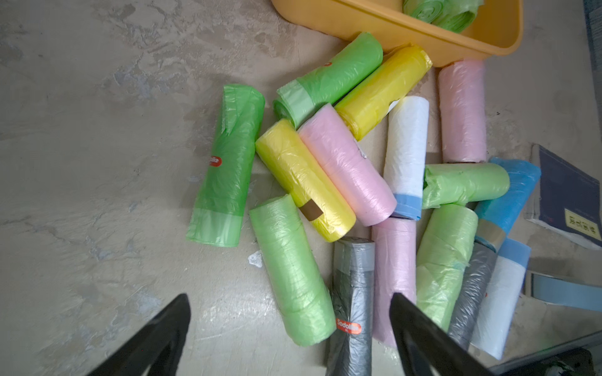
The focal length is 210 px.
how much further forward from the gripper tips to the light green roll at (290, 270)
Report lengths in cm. 7.9 centimetres
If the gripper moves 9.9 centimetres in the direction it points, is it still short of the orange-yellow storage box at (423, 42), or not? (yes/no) yes
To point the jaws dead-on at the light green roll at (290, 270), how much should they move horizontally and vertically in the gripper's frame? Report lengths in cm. left by 0.1 centimetres, down by 7.0 centimetres
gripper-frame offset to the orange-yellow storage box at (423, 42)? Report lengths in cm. right by 16.0 centimetres, up by 11.5 centimetres, forward by 23.5 centimetres
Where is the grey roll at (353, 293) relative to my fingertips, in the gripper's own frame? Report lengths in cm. right by 6.6 centimetres, down by 10.8 centimetres, forward by 8.4 centimetres
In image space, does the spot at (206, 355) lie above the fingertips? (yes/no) no
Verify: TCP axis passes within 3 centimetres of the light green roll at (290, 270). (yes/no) no
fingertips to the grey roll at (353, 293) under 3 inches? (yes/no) no
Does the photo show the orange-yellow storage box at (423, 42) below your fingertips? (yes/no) no
